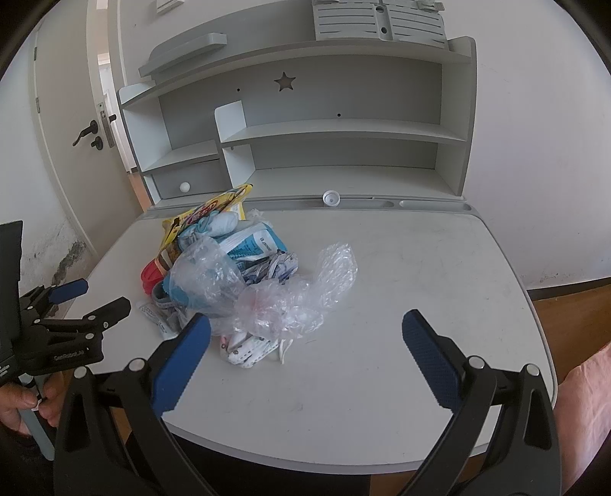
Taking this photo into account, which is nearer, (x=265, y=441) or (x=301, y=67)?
(x=265, y=441)

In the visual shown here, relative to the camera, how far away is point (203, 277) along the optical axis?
0.646 feet

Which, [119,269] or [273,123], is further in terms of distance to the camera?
[273,123]

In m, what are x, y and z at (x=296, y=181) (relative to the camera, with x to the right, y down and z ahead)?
(-0.023, -0.150, 0.492)

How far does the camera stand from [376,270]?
28.1cm

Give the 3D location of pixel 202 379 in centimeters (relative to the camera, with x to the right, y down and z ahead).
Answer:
(-10.4, 12.9, 19.1)

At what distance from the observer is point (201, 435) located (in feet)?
0.483

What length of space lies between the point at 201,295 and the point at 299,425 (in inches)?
5.64

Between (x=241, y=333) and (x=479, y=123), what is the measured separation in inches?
28.10

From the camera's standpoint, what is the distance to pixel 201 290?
194 mm

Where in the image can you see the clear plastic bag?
(282, 301)

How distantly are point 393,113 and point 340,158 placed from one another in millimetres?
171

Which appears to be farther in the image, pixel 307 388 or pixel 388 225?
pixel 388 225

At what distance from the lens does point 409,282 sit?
0.856 ft

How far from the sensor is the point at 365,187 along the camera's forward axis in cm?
44.5

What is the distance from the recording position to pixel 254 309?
183 mm

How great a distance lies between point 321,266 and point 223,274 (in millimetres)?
92

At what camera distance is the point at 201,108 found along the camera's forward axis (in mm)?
470

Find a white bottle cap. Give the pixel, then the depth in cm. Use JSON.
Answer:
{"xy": [330, 198], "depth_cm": 40.4}
